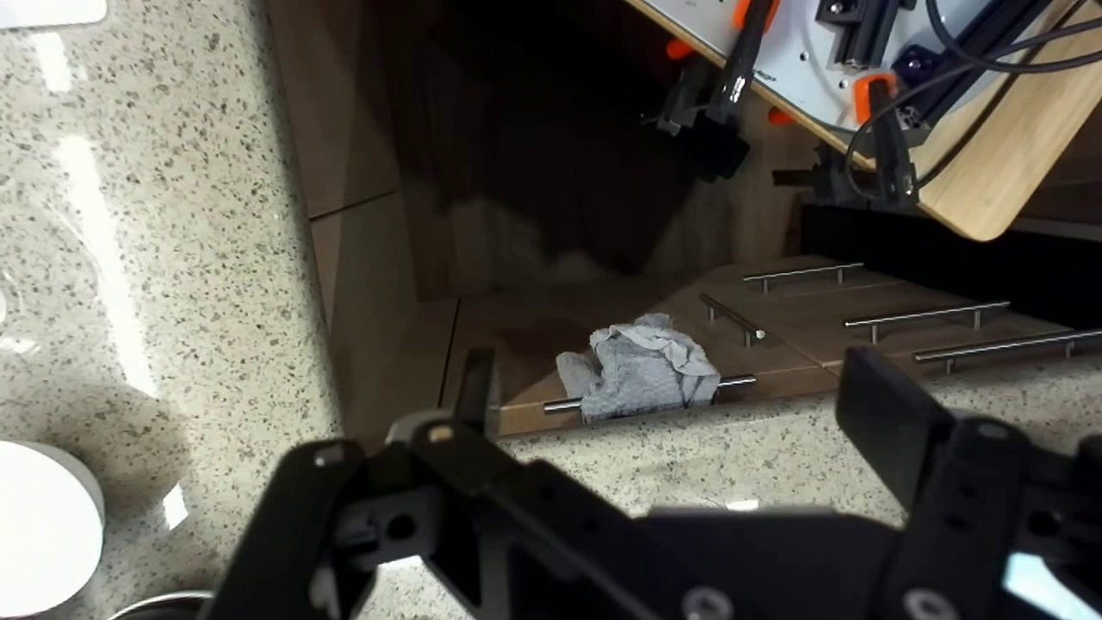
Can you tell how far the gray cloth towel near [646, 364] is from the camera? approximately 58.4 centimetres
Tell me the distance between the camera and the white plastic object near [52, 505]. approximately 40.3 centimetres
